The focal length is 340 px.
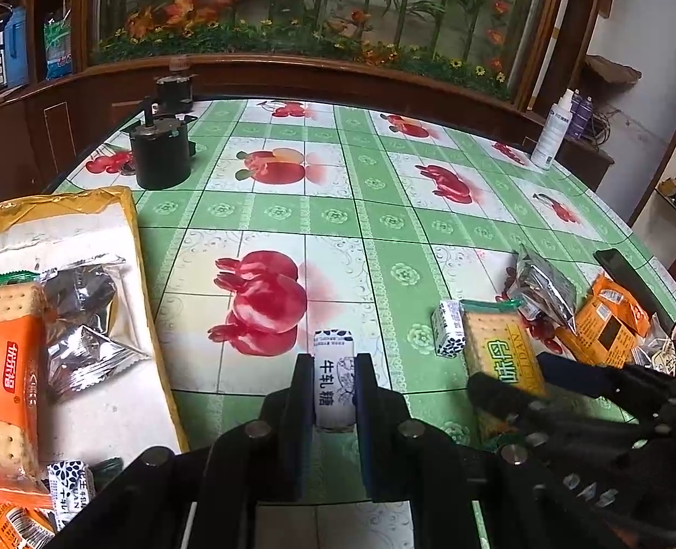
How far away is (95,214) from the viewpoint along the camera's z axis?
0.207 metres

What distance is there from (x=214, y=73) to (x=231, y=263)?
1061 mm

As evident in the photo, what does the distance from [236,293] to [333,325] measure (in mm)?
66

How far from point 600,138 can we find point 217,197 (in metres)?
1.808

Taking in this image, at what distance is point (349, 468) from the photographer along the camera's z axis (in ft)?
0.478

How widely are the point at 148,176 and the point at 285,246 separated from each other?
0.516ft

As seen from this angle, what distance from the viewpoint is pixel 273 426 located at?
7.7cm

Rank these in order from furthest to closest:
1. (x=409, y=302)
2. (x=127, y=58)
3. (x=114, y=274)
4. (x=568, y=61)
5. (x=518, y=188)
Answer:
(x=568, y=61) > (x=127, y=58) > (x=518, y=188) > (x=409, y=302) > (x=114, y=274)

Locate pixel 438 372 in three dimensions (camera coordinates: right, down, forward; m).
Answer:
(0.062, 0.061, 0.194)

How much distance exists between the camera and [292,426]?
77 millimetres

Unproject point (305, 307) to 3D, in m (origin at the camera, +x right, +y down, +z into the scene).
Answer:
(-0.021, 0.022, 0.214)

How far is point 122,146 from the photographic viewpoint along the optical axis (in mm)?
333

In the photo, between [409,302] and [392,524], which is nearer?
[392,524]

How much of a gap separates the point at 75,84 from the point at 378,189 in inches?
50.86

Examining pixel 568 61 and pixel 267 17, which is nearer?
pixel 267 17

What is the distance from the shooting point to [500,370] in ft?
0.580

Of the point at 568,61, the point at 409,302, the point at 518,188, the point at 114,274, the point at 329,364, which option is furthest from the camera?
the point at 568,61

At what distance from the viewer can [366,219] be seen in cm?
29.7

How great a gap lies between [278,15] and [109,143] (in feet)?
3.188

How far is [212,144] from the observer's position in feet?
1.190

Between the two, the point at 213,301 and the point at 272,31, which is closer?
the point at 213,301

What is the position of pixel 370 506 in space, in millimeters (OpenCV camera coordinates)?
(16, 111, 132)

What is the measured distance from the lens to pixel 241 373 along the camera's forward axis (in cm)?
17.3
